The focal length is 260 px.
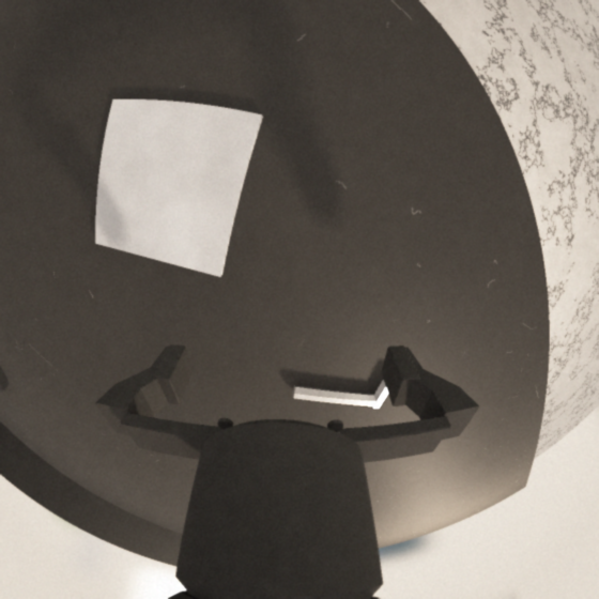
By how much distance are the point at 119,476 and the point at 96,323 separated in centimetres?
37.8

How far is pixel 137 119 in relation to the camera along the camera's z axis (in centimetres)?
9.3

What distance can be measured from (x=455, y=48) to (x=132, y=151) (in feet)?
0.59

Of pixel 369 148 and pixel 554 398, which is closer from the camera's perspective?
pixel 369 148

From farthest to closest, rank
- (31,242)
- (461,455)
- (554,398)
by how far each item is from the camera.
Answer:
(554,398) > (461,455) > (31,242)

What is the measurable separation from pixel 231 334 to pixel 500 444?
40.7cm

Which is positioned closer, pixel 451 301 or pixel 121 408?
pixel 121 408

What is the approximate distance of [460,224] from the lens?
126mm

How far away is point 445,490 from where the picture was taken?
346 millimetres

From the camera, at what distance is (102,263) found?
135mm

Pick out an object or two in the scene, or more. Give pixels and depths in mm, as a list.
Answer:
- hex key [341, 396]: 180 mm
- tile [173, 180]: 111 mm

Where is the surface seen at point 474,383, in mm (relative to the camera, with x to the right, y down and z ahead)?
(156, 75, 192)

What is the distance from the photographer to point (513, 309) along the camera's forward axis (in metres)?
0.15

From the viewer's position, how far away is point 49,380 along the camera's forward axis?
19.6 centimetres

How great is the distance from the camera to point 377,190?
120 millimetres

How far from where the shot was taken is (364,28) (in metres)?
0.08

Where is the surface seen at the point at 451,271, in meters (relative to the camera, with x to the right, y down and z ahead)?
(0.092, -0.017, 0.140)

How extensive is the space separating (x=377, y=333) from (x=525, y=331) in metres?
0.14
